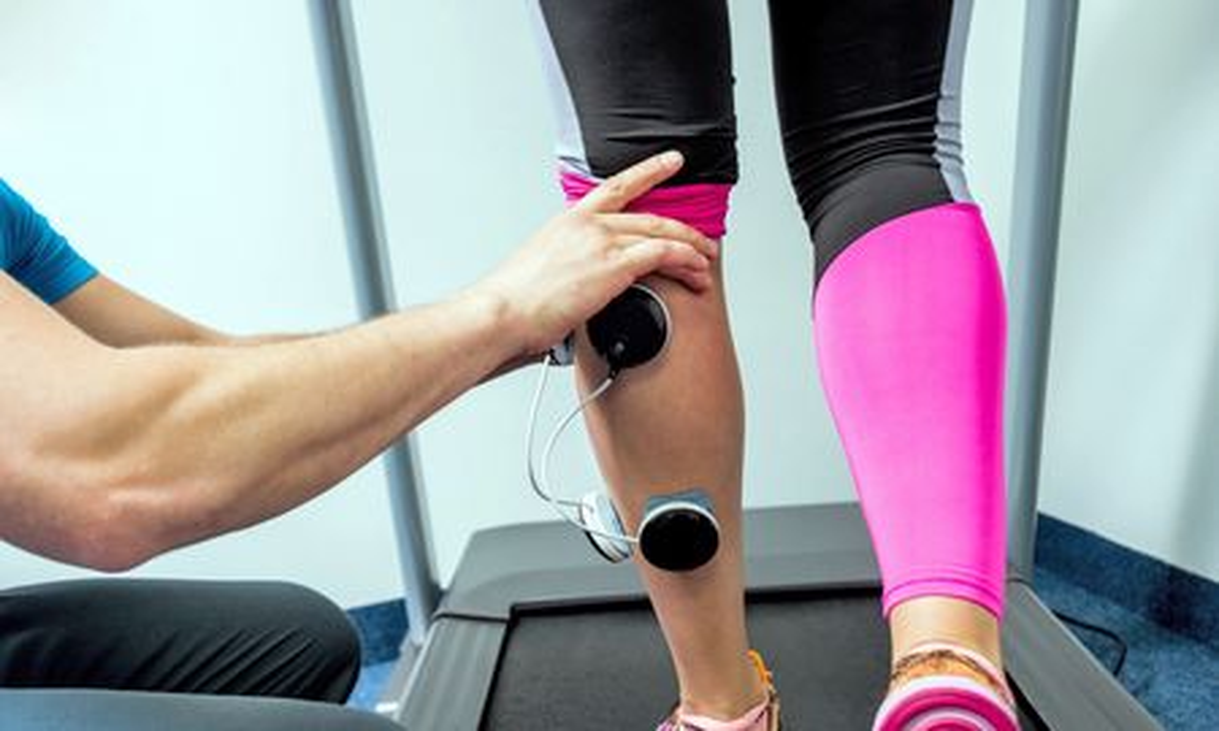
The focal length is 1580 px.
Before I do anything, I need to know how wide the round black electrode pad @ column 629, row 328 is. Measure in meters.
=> Somewhere near 0.07 meters.
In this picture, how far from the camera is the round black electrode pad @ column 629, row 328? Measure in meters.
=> It's roughly 1.34 meters from the lens.
